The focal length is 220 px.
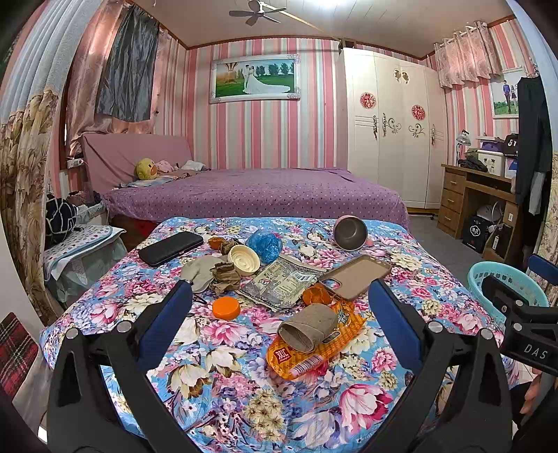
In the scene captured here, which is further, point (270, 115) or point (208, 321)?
point (270, 115)

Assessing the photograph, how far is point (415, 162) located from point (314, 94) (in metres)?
1.706

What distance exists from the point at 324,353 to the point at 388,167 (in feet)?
8.844

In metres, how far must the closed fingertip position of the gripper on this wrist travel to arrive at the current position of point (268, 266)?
0.255

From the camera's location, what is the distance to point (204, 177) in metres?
1.928

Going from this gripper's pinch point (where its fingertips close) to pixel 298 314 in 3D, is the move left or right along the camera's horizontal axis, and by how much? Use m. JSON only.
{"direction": "right", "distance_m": 0.022}

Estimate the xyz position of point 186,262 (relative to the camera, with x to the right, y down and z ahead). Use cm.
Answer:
(-18.7, 8.2, 40.6)

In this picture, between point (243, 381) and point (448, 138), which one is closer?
point (243, 381)

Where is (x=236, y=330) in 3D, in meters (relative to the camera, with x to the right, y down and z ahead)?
(-0.051, 0.132, 0.235)

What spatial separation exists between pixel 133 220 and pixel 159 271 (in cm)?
114.8

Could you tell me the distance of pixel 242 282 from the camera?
0.357m

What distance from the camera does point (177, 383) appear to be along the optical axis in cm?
16.1

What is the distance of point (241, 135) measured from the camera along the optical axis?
294.4 centimetres

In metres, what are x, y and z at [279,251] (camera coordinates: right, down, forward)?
(0.001, 0.059, 0.428)

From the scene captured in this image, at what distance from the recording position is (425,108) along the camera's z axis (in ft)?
6.899

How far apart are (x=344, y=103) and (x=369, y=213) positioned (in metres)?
1.907

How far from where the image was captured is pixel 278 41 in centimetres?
243.8

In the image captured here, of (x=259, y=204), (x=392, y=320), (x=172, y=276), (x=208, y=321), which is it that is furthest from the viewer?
(x=259, y=204)

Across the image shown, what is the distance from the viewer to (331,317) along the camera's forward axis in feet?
0.739

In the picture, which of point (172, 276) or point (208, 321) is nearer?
point (208, 321)

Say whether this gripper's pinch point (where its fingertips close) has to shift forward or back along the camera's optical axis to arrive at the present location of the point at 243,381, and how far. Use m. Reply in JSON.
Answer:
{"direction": "forward", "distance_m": 0.047}

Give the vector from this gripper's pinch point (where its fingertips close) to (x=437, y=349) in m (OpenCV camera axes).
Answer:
(0.054, 0.009, -0.082)

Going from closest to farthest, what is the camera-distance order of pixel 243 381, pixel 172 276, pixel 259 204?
pixel 243 381, pixel 172 276, pixel 259 204

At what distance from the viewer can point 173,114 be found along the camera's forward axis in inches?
101.85

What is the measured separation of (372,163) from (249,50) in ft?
8.151

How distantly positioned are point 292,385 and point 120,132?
230.6cm

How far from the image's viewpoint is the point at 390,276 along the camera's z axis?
1.173ft
